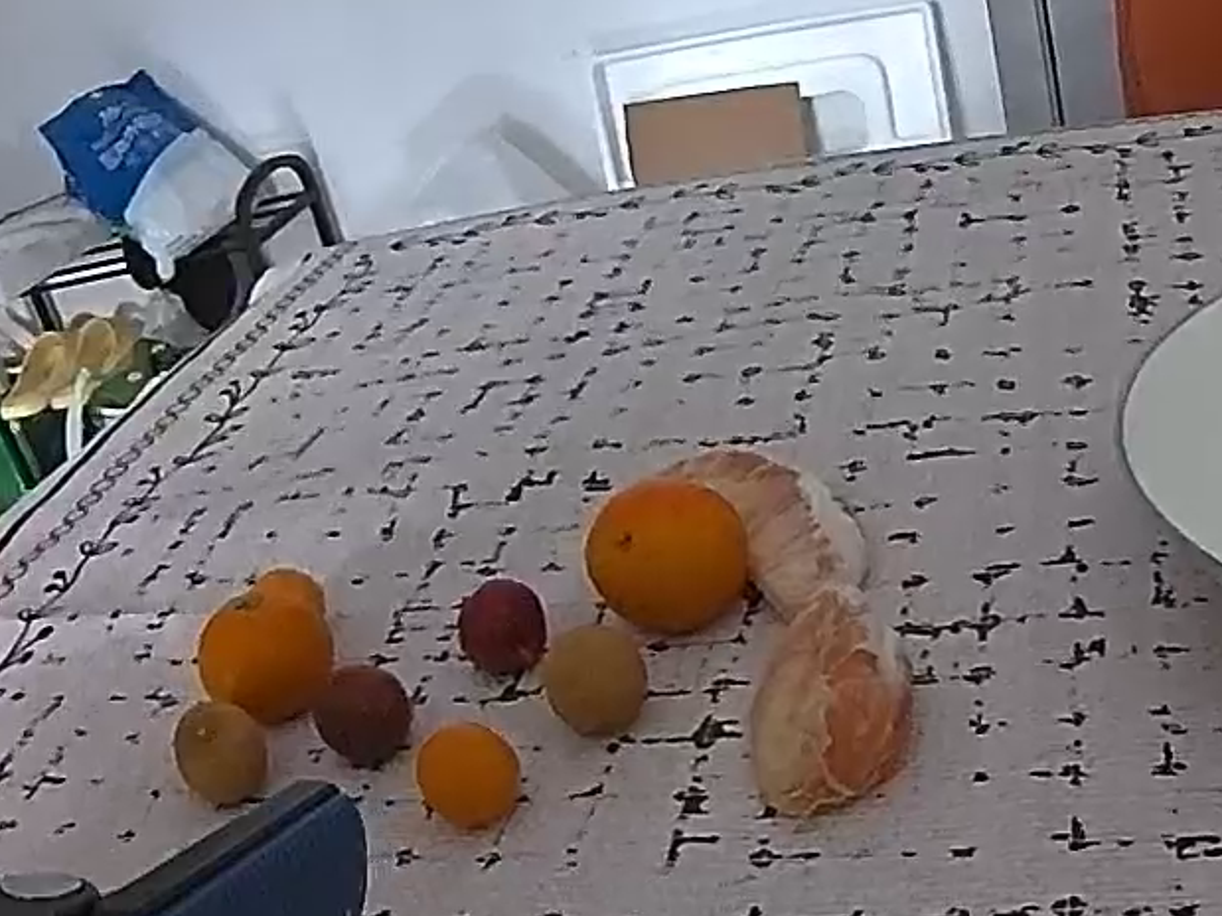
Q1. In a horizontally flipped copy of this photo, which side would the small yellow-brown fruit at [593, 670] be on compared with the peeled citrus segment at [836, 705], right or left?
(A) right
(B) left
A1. (A)

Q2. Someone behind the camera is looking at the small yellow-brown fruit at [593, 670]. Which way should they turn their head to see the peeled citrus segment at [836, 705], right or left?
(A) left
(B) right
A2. (B)

